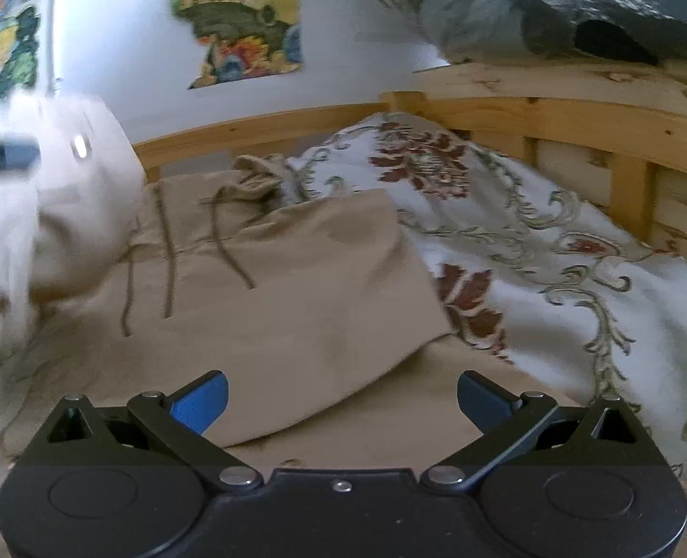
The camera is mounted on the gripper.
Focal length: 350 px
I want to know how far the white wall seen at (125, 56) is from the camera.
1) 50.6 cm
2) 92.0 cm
1)
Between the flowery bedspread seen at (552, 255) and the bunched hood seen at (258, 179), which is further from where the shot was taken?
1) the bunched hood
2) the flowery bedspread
1)
